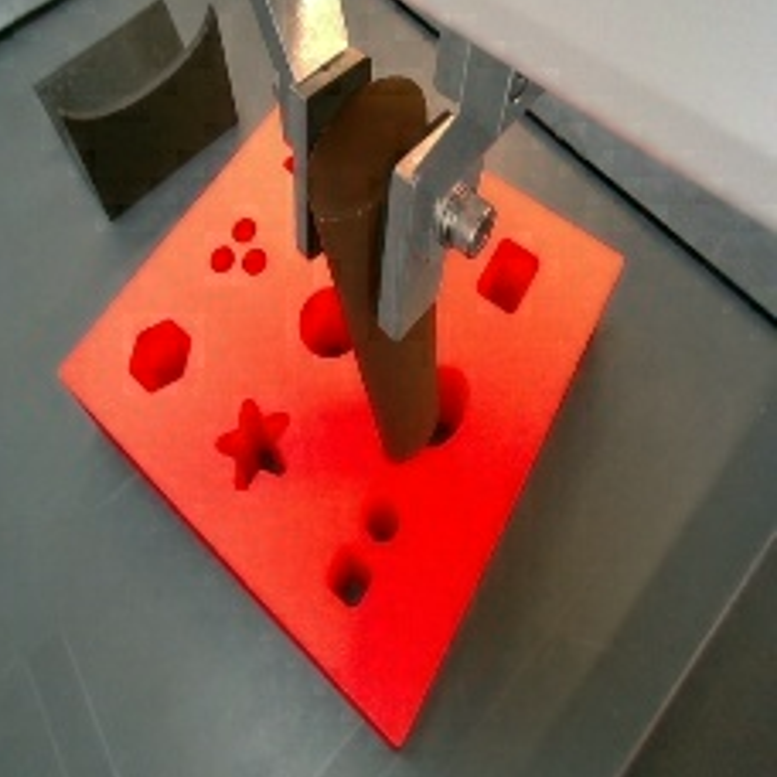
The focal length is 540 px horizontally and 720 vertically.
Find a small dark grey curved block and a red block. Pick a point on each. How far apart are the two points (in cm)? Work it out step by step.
Small dark grey curved block: at (127, 103), depth ~ 36.6 cm
Red block: at (195, 444), depth ~ 27.2 cm
Offset in the image plane ~ 18.1 cm
Depth offset = 36.6 - 27.2 = 9.4 cm
Straight-line distance = sqrt(offset in the image plane**2 + depth offset**2) = sqrt(18.1**2 + 9.4**2) = 20.4 cm
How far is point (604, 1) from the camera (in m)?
0.063
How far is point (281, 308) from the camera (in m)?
0.300
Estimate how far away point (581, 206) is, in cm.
37.4
